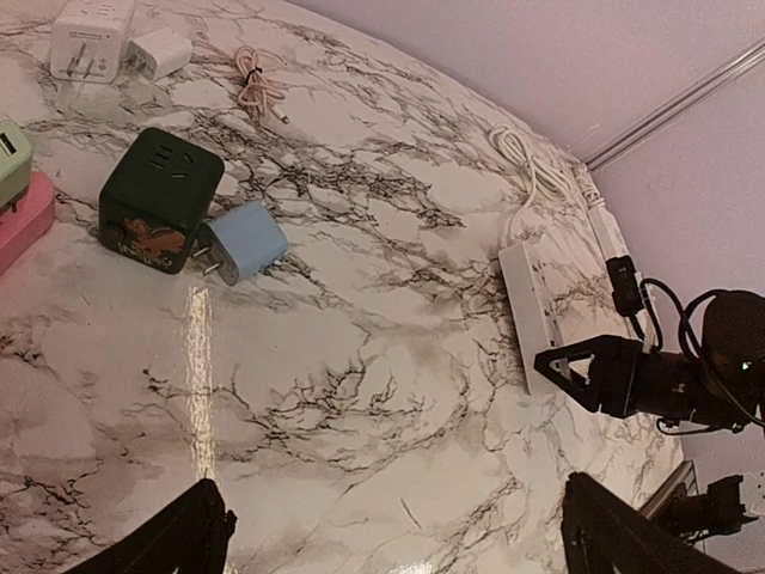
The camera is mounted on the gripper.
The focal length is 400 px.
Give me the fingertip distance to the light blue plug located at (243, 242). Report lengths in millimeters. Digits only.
188
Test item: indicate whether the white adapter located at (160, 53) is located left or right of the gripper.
left
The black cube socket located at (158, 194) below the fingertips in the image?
no
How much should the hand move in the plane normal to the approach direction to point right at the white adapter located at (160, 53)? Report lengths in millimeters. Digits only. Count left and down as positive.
[184, -159]
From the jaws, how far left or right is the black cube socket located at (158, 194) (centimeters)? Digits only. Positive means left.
12
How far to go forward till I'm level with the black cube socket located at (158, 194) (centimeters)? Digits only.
12
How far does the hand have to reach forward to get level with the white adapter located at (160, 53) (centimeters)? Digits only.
24
